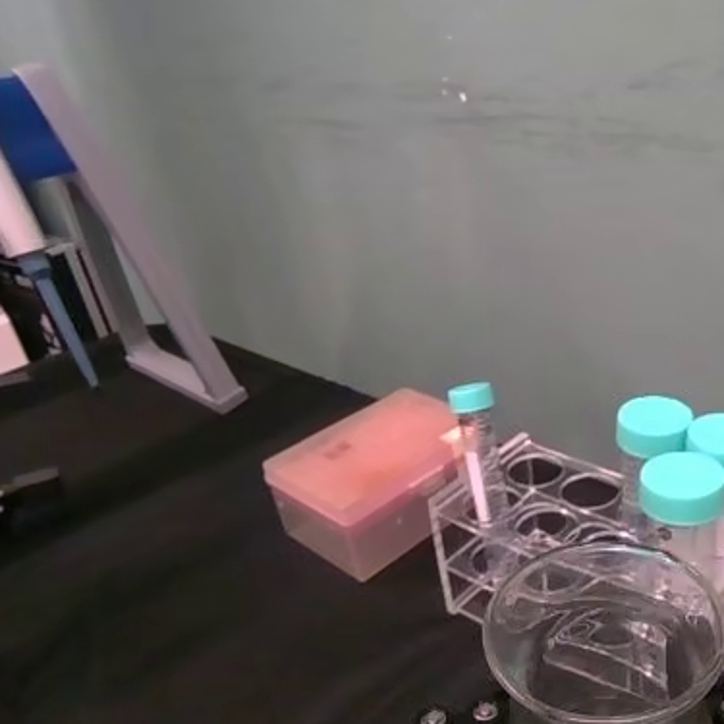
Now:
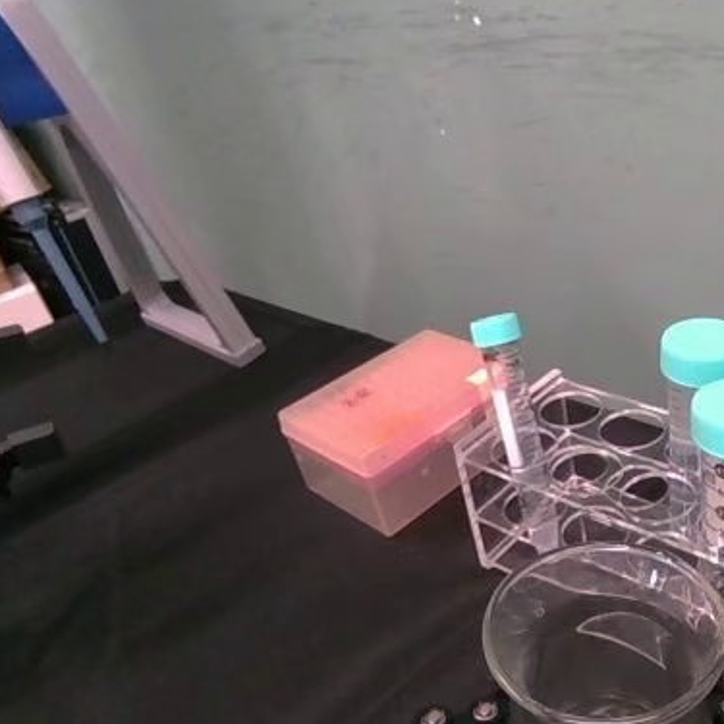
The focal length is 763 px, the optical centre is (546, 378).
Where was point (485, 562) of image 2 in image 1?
[451, 608]
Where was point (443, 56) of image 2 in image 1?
[429, 127]
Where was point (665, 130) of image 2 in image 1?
[633, 208]
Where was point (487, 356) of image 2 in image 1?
[462, 420]
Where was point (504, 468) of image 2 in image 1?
[473, 522]
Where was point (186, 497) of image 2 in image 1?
[169, 538]
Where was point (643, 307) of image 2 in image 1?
[609, 370]
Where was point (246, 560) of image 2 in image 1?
[226, 600]
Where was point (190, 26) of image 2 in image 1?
[186, 80]
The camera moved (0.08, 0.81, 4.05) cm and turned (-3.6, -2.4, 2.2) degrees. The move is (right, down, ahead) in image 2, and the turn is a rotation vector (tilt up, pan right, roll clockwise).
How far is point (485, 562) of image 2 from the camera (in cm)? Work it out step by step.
Match in image 1: (451, 608)
Lens distortion: small
With the camera's turn undone = (451, 608) rotated by (3.6, 2.4, -2.2) degrees = (492, 559)
Disparity in x = 492 - 485 = 7 px, too small to triangulate
Estimated depth ≈ 37.7 cm
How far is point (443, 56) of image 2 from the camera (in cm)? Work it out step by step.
Match in image 1: (429, 127)
Lens distortion: small
With the camera's turn undone = (429, 127) rotated by (3.6, 2.4, -2.2) degrees = (449, 79)
Disparity in y = 79 - 56 = 23 px
Pixels from centre = 79 - 378 = -299 px
Depth = (focal length * move down - pixels from centre * move ahead) / disparity = (763 * 0.81 - (-299) * 4.05) / 23 = (618.03 - (-1210.95)) / 23 = 1828.98 / 23 = 79.5 cm
